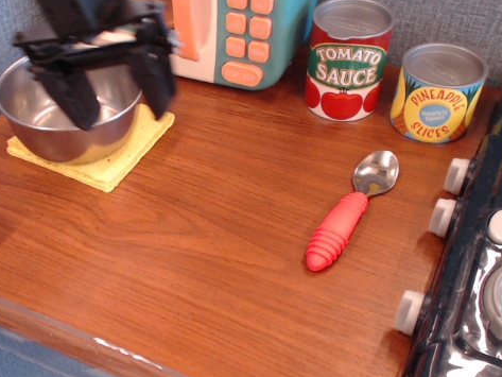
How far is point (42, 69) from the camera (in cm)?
38.2
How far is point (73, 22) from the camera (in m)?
0.354
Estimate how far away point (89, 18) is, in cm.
35.0
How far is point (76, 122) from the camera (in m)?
0.410
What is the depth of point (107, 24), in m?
0.353
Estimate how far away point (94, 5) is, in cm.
35.3
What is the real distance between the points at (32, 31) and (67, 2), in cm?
4.8
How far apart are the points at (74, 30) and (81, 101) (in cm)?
5.7
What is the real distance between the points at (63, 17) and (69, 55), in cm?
3.5
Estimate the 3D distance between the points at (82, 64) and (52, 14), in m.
0.037
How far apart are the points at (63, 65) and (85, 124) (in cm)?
4.0
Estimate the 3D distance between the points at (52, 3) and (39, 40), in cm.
3.1
